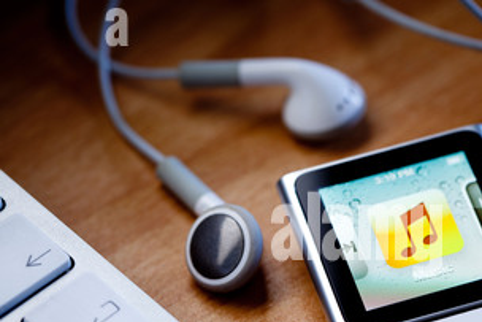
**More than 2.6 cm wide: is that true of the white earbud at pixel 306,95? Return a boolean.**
False

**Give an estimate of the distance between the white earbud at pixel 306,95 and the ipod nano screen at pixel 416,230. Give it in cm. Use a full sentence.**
A straight line from the white earbud at pixel 306,95 to the ipod nano screen at pixel 416,230 would be 4.4 cm long.

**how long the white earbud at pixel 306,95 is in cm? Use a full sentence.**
The overall length of the white earbud at pixel 306,95 works out to 3.8 cm.

